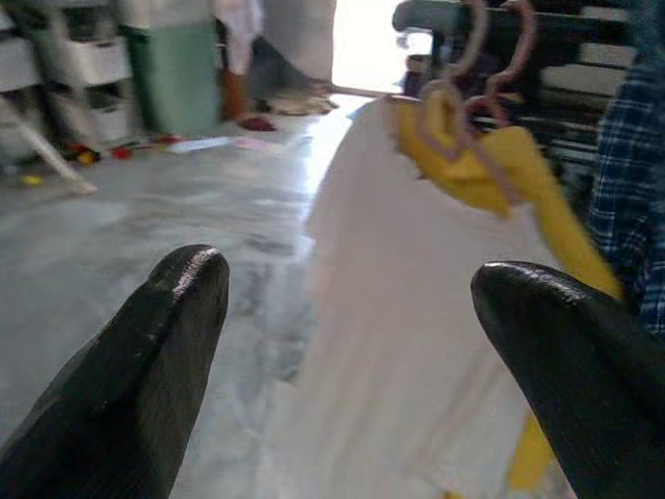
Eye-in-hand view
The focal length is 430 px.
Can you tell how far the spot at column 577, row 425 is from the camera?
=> Maybe 0.071 m.
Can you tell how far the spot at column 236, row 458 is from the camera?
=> Maybe 0.862 m.
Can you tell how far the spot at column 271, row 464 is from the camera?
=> Maybe 0.861 m.
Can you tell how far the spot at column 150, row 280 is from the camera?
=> Maybe 0.080 m.
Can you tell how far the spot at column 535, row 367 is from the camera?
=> Maybe 0.082 m.
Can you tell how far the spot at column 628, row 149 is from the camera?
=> Maybe 0.347 m.
